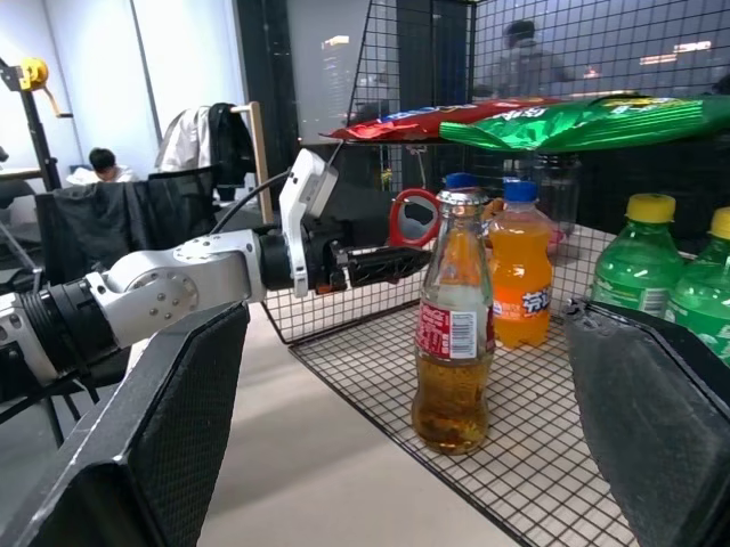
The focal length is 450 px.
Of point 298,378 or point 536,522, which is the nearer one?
point 536,522

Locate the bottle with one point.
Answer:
(453, 332)

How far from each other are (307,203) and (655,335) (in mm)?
295

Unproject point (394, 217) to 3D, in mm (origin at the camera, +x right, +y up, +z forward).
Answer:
(32, 48, 392)

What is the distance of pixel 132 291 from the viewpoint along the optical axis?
303 millimetres

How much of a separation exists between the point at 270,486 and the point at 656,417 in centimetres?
28.1

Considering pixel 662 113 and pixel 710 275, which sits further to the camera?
pixel 710 275

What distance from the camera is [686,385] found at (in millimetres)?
63

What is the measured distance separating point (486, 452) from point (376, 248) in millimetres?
181

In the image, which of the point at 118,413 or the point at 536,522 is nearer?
the point at 118,413

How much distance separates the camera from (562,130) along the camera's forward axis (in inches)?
9.12

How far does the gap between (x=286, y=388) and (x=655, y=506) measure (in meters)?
0.355

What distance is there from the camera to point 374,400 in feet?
1.230

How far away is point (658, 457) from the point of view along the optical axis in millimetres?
66

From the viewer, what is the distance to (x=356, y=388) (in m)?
0.391

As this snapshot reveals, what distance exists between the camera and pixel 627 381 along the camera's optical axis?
0.243ft

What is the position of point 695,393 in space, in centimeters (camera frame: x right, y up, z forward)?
(4.7, -1.7, 6.2)

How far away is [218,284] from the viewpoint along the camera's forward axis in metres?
0.344
